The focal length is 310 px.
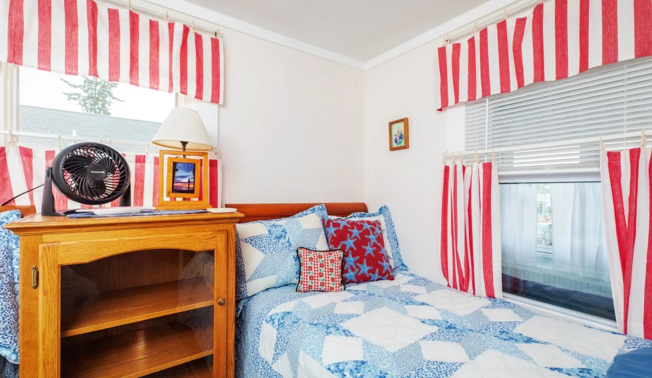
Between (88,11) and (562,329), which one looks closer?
(562,329)

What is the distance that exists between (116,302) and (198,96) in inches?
49.9

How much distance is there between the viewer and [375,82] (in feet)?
9.29

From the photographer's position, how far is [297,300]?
5.38 feet

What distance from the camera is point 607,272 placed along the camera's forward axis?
64.0 inches

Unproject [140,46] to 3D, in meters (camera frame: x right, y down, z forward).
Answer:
(-1.09, -0.83, 1.83)

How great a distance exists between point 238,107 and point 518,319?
6.83ft

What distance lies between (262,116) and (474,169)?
1520 millimetres

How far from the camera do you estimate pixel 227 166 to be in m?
2.16

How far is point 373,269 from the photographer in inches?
80.0

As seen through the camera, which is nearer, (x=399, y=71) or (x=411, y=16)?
(x=411, y=16)

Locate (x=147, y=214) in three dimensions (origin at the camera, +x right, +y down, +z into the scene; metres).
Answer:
(-0.77, 0.11, 1.34)

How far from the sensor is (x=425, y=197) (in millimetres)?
2352

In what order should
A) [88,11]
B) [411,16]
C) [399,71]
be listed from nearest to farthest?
[88,11] < [411,16] < [399,71]

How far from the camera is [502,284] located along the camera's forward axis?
202 cm

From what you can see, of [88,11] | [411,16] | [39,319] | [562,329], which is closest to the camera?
[39,319]

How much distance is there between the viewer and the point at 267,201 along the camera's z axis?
7.72ft

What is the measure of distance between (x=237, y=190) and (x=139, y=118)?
2.43 feet

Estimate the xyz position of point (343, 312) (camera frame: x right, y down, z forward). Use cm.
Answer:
(8, 60, 152)

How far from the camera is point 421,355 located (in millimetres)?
1155

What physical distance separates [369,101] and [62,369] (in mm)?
2674

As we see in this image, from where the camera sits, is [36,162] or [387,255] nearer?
[36,162]

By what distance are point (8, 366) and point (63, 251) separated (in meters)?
0.55
